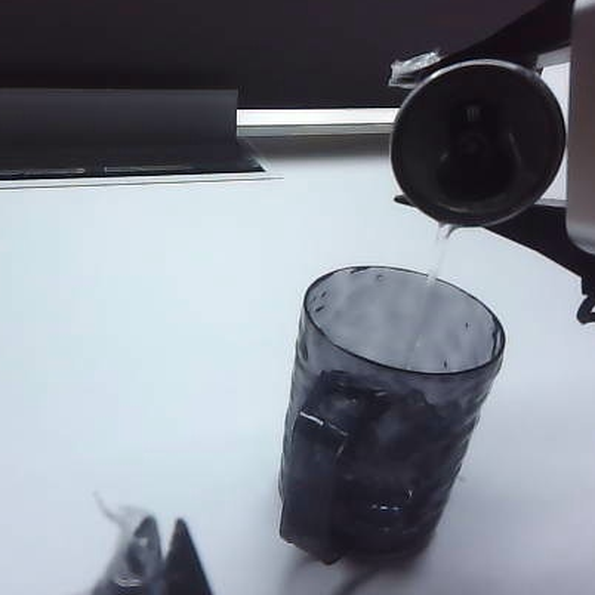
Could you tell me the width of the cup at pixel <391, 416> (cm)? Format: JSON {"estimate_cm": 7.0}
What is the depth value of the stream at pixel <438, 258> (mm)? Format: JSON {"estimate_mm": 516}
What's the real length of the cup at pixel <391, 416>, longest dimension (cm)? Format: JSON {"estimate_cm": 12.2}
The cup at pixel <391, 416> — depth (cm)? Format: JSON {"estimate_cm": 23.5}
